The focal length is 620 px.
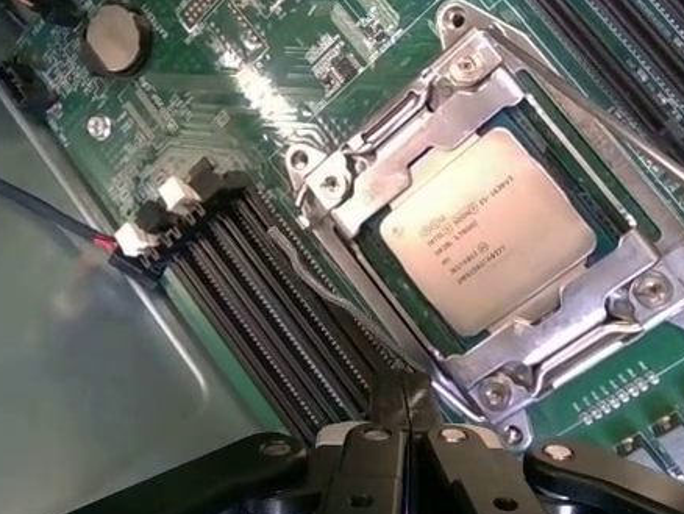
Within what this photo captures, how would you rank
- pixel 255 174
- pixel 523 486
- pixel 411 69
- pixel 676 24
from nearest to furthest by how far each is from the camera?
pixel 523 486 < pixel 676 24 < pixel 411 69 < pixel 255 174

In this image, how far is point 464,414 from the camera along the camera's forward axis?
0.165 metres

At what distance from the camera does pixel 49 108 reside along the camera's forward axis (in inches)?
7.92

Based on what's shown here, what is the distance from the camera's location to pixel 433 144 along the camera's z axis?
154 mm

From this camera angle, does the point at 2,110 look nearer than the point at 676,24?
No

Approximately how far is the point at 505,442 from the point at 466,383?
0.068 feet

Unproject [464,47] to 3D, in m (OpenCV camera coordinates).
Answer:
(0.030, -0.052, 0.149)

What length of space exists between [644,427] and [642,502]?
7.4 cm

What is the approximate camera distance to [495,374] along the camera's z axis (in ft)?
0.517

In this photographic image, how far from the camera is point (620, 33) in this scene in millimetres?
138

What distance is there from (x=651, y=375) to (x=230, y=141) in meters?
0.130

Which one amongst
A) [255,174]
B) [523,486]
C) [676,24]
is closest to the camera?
[523,486]

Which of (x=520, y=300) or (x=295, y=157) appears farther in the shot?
(x=295, y=157)

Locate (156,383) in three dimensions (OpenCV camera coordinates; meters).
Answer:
(-0.052, 0.035, 0.175)

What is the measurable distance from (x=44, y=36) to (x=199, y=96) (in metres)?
0.062

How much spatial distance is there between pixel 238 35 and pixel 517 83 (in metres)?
0.081

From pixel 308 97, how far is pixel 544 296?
0.082 metres

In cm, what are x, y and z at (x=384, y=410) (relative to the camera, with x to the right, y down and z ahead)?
(0.9, 3.2, 13.1)

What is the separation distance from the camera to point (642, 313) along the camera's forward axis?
0.144 meters

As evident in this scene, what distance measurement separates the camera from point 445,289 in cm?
15.8

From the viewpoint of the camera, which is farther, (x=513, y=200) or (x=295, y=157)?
(x=295, y=157)

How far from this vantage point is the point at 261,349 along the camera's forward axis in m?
0.186

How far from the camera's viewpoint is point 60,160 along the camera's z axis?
0.199 m
